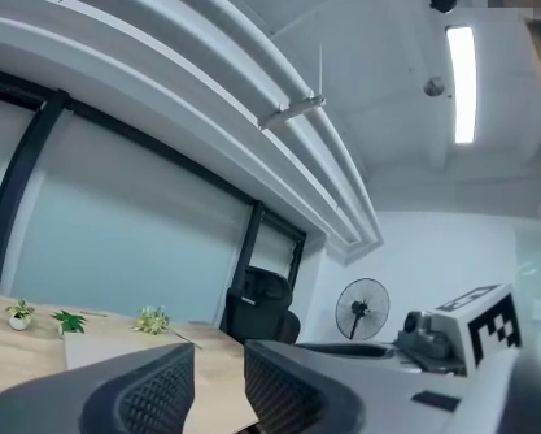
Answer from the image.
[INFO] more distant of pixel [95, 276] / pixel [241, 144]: pixel [241, 144]
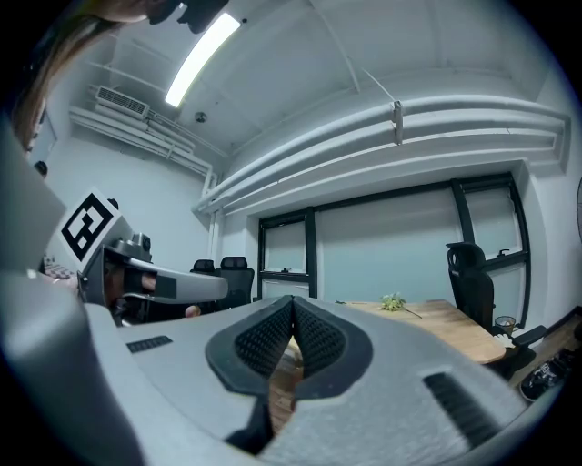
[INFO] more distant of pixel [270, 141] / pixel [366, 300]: pixel [270, 141]
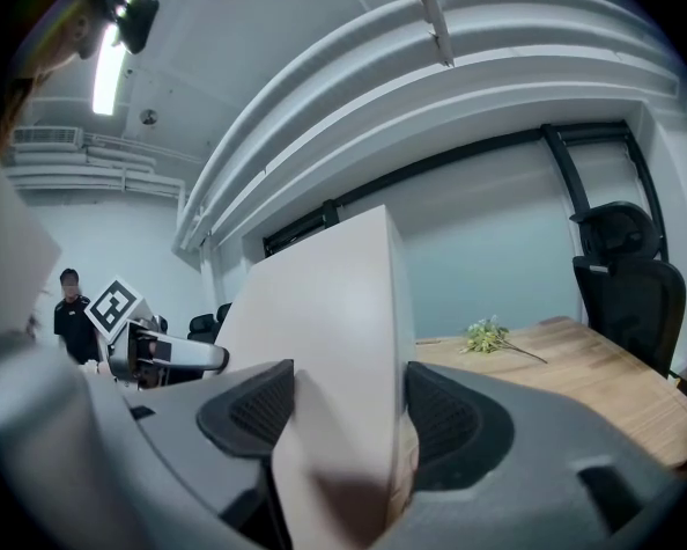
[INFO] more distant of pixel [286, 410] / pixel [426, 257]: pixel [426, 257]
